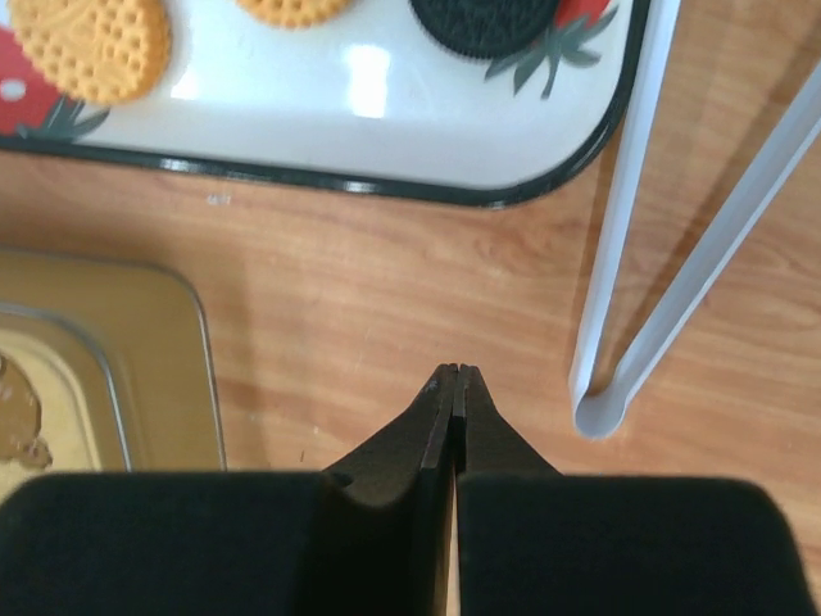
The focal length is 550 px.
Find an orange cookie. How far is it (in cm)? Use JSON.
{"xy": [90, 45], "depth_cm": 17.8}
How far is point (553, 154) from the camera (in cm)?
18.0
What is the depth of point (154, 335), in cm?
19.8
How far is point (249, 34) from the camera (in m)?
0.18
